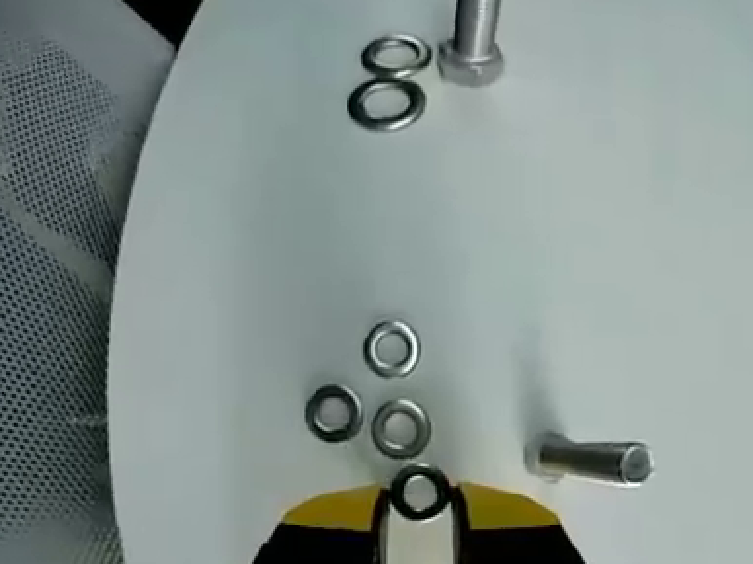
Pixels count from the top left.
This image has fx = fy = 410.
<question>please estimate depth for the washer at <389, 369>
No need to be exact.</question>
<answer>14 centimetres.</answer>
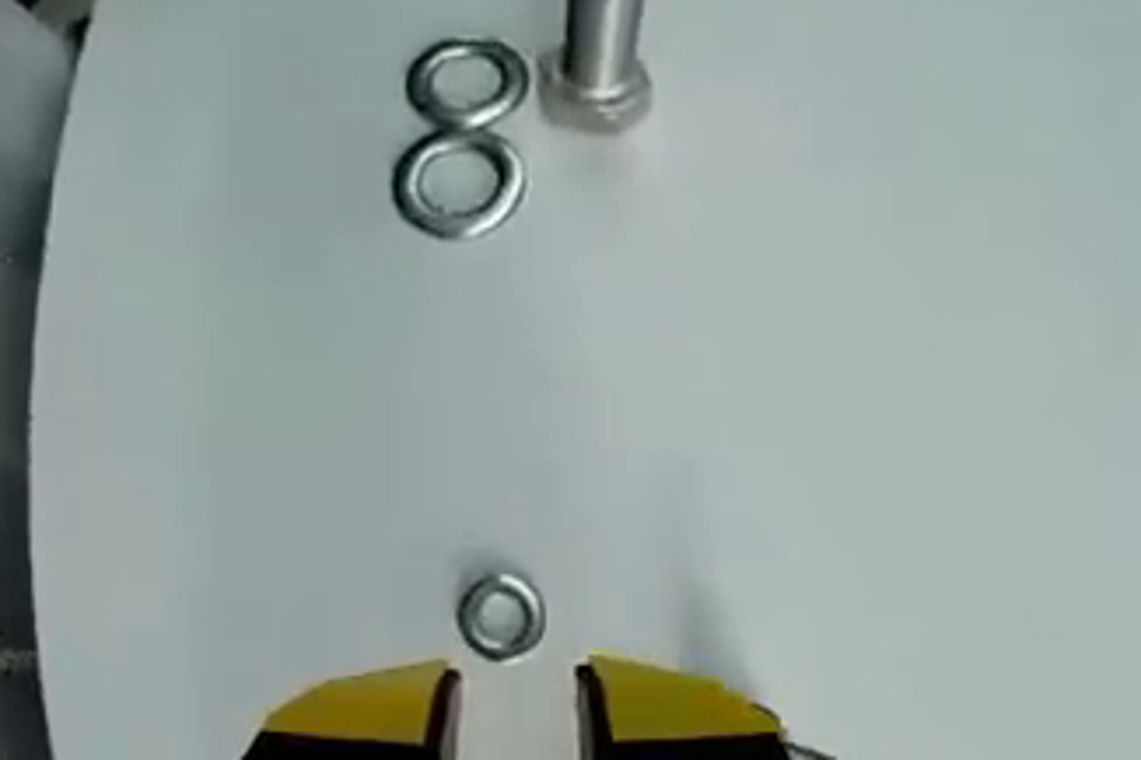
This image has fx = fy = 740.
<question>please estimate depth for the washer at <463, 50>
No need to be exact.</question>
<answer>22 centimetres.</answer>
